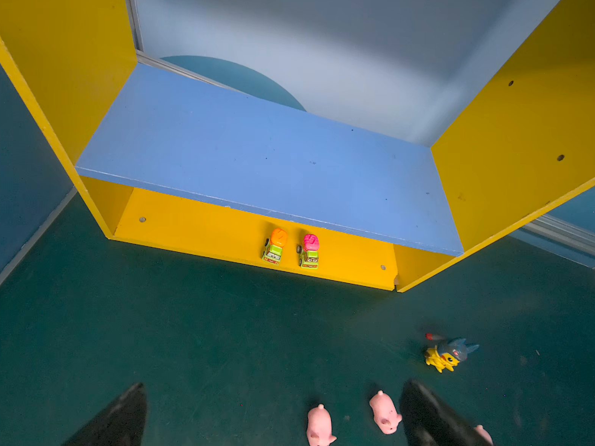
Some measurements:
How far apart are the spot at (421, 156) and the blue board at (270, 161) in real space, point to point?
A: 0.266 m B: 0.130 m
A
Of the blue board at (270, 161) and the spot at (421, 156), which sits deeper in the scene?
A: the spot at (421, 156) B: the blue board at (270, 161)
A
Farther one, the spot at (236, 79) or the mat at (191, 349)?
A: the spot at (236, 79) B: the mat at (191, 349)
A
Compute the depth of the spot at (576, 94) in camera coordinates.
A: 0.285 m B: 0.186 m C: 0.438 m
A
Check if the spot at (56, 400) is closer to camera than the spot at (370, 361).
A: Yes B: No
A
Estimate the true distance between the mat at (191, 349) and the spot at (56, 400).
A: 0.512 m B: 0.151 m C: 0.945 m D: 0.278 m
B
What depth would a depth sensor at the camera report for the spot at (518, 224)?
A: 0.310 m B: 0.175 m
A
